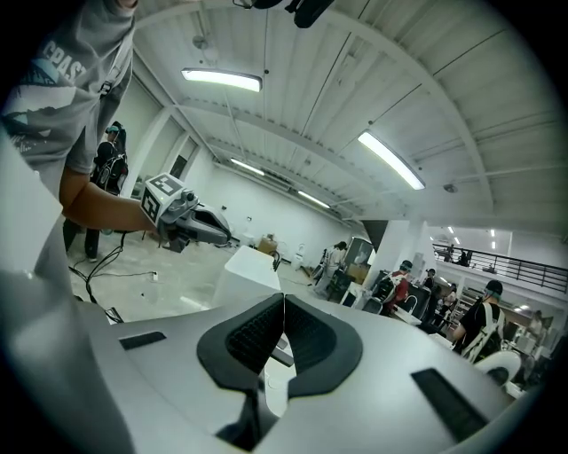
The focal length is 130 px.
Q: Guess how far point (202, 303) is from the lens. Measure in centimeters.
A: It's roughly 135.7 cm from the lens.
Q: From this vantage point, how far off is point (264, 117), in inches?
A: 73.5 in, roughly.
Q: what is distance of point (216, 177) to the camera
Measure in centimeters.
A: Around 427.7 cm.
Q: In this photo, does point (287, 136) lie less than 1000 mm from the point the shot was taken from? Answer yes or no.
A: no
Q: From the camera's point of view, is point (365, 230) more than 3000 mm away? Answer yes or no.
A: yes
